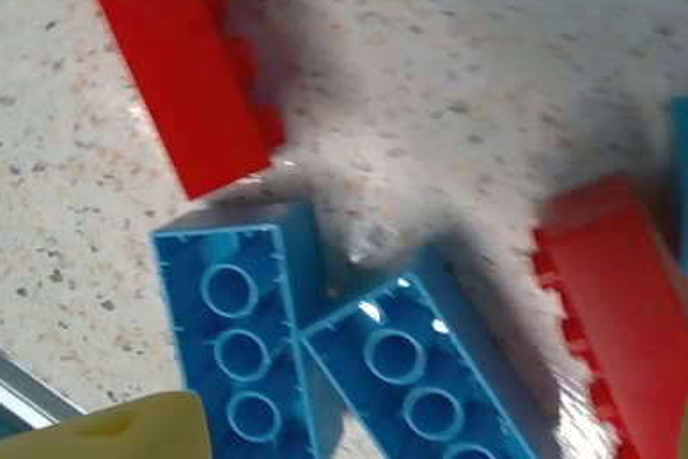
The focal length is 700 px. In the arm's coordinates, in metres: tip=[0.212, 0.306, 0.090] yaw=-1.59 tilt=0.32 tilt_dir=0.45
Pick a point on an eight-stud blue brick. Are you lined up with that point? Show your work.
Eight-stud blue brick: at (242, 268)
Spot straight below the gripper: (488, 254)
Offset right in the picture ≈ -0.054 m
Offset up in the picture ≈ 0.002 m
Picture right, in the arm's axes = (cos(yaw), sin(yaw)) = (cos(-1.59), sin(-1.59)) = (-0.019, -1.000)
Picture up, in the arm's axes = (-sin(yaw), cos(yaw)) = (1.000, -0.019)
Move = offset right * picture right + offset up * picture up = -0.054 * (-0.019, -1.000) + 0.002 * (1.000, -0.019) = (0.003, 0.054) m
Goal = tip + move = (0.212, 0.306) + (0.003, 0.054) = (0.215, 0.360) m
Length of the move = sqrt(0.003^2 + 0.054^2) = 0.054 m
Lined up (within 0.02 m)? 0.054 >= 0.02, so no
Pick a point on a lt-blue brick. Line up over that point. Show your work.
Lt-blue brick: at (406, 351)
Spot straight below the gripper: (488, 254)
Offset right in the picture ≈ -0.018 m
Offset up in the picture ≈ -0.018 m
Picture right, in the arm's axes = (cos(yaw), sin(yaw)) = (cos(-1.59), sin(-1.59)) = (-0.019, -1.000)
Picture up, in the arm's axes = (-sin(yaw), cos(yaw)) = (1.000, -0.019)
Move = offset right * picture right + offset up * picture up = -0.018 * (-0.019, -1.000) + (-0.018) * (1.000, -0.019) = (-0.018, 0.018) m
Goal = tip + move = (0.212, 0.306) + (-0.018, 0.018) = (0.194, 0.324) m
Length of the move = sqrt((-0.018)^2 + 0.018^2) = 0.025 m
Already lined up (within 0.02 m)? 0.025 >= 0.02, so no
